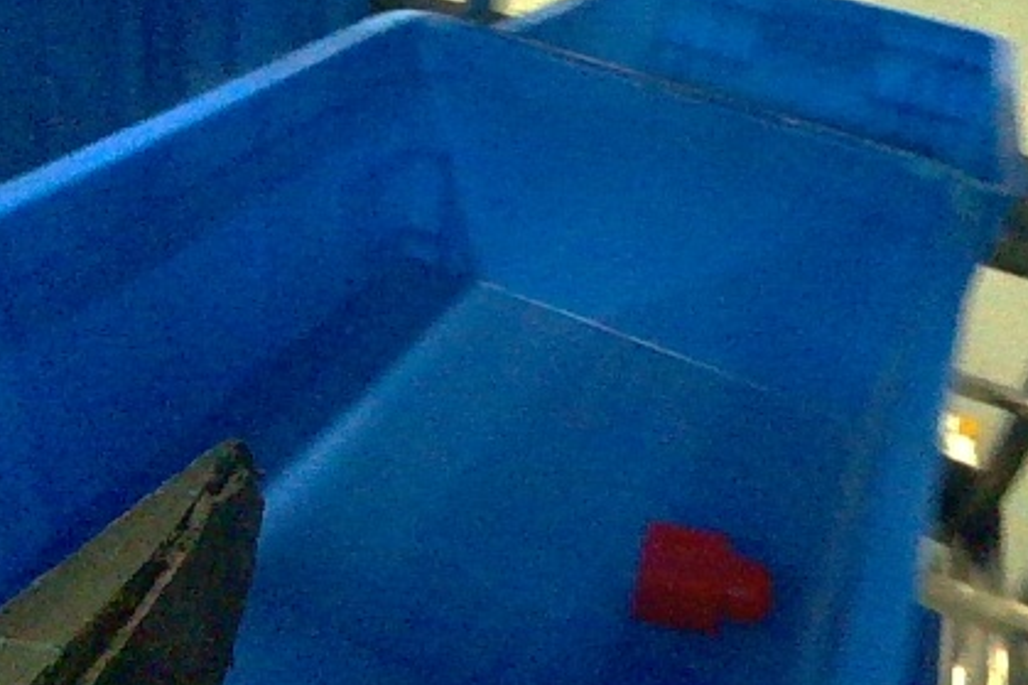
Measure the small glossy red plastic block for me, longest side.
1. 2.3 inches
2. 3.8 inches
1. 2.3 inches

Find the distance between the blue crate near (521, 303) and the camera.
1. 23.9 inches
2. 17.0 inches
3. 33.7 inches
1. 23.9 inches

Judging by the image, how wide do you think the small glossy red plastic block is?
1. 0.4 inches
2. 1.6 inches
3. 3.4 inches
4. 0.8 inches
2. 1.6 inches

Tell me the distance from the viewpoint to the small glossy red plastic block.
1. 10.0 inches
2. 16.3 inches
2. 16.3 inches

